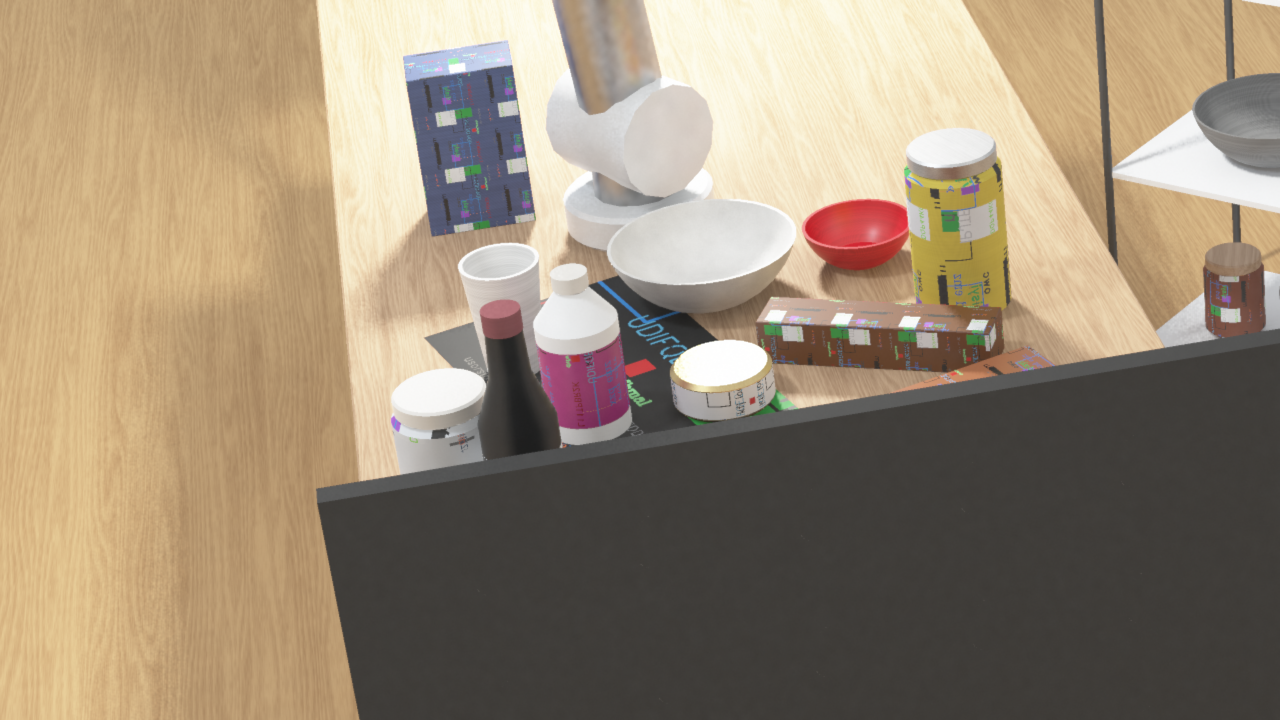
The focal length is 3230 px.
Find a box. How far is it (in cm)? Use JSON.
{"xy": [469, 137], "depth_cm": 298.3}
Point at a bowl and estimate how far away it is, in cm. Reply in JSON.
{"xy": [703, 253], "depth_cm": 289.6}
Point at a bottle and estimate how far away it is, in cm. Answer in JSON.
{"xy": [582, 359], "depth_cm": 260.3}
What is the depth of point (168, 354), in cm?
442.4
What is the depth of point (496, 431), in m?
2.381
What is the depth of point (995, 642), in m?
2.272
